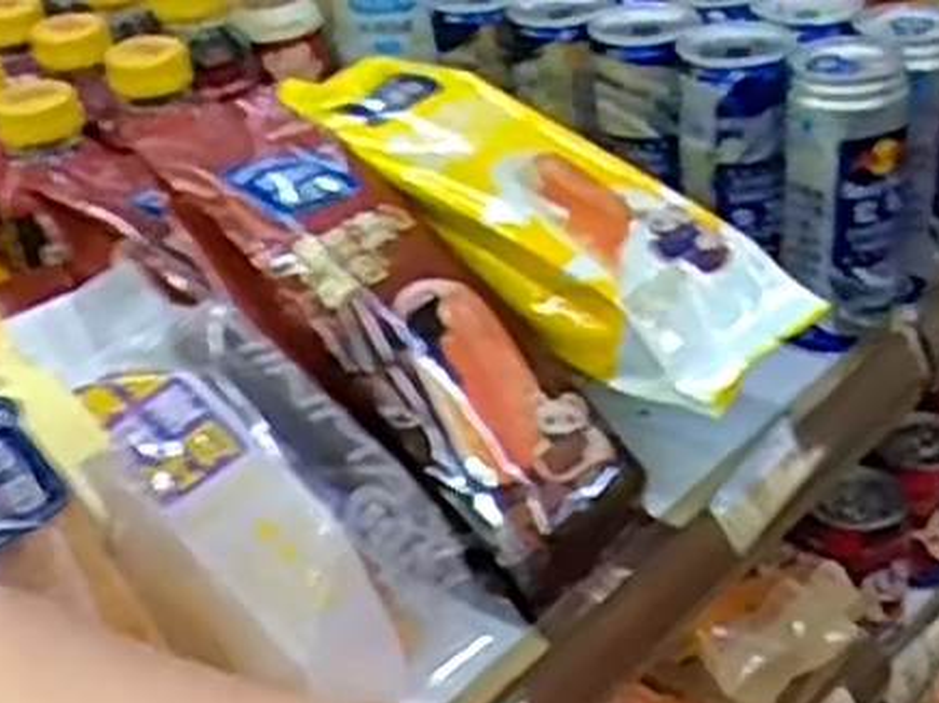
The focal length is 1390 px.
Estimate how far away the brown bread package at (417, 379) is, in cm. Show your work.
Edge pixels: (181, 103), (606, 548)
Physical size ≈ 24.1 cm
Size in the image = √((606 − 181)² + (548 − 103)²) = 615 px
Distance = focal length × physical size / size in the image = 1390 × 24.1 / 615 = 54.5 cm
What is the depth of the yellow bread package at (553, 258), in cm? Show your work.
Edge pixels: (284, 80), (759, 362)
Physical size ≈ 23.1 cm
Size in the image = √((759 − 284)² + (362 − 80)²) = 552 px
Distance = focal length × physical size / size in the image = 1390 × 23.1 / 552 = 58.2 cm
